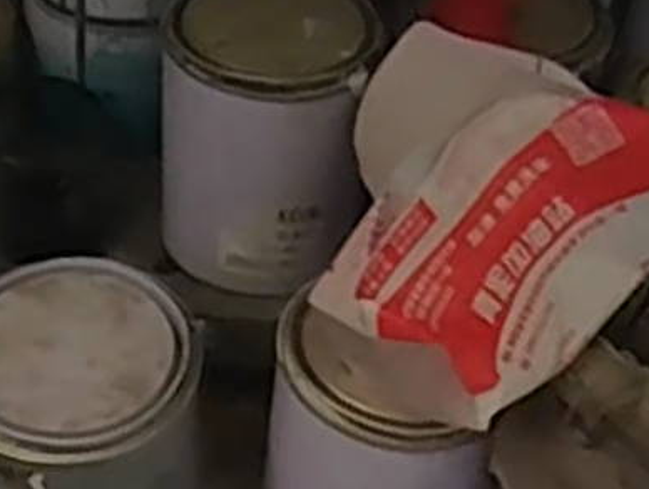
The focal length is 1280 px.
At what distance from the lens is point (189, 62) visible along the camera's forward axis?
1.952 ft

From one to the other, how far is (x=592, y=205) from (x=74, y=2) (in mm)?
300

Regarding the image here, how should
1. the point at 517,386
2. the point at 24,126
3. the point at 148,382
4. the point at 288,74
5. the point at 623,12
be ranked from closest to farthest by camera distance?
the point at 517,386
the point at 148,382
the point at 288,74
the point at 24,126
the point at 623,12

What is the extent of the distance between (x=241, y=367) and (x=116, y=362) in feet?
0.417

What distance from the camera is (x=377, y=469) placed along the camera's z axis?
536 mm

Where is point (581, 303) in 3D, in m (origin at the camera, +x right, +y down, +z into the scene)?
(0.102, 0.024, 0.510)

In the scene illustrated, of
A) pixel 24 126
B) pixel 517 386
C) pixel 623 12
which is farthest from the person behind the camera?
pixel 623 12

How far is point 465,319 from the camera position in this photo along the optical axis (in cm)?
48.2

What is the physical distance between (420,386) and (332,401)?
0.037 meters

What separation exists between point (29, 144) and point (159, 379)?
0.209 meters

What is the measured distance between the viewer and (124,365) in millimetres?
532

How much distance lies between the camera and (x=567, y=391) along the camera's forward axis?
1.641 feet

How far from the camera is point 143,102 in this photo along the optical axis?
0.687m

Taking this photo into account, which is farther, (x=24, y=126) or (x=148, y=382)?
(x=24, y=126)

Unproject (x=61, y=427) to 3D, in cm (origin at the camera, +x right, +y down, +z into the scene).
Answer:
(-10.5, 7.3, 50.3)

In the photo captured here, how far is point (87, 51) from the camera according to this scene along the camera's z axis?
674mm

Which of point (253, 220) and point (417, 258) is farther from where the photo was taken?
point (253, 220)

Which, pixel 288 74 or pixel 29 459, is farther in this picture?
pixel 288 74

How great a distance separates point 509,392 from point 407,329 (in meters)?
0.044

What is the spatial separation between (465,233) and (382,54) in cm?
14.6

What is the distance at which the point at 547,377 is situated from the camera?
0.485 metres

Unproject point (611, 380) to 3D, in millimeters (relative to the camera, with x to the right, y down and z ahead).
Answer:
(115, 55, 513)

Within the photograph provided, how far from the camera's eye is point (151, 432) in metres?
0.511
